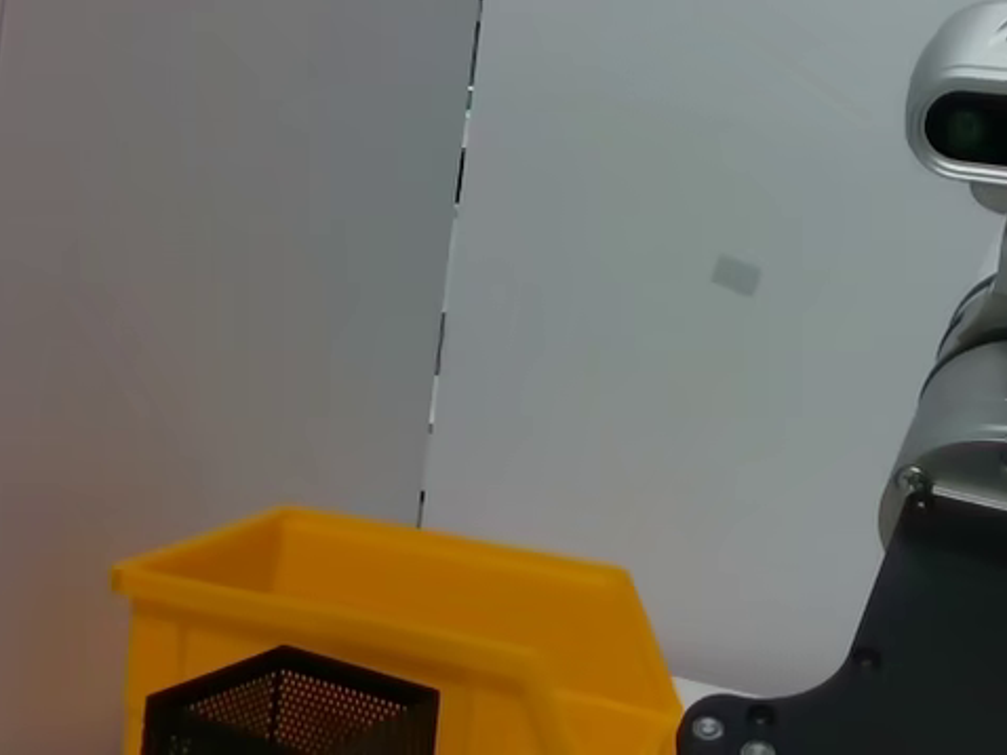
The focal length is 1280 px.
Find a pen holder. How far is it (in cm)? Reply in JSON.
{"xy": [289, 711], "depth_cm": 47.5}
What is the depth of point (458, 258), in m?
0.869
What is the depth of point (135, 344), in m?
0.597
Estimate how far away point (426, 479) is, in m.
0.878
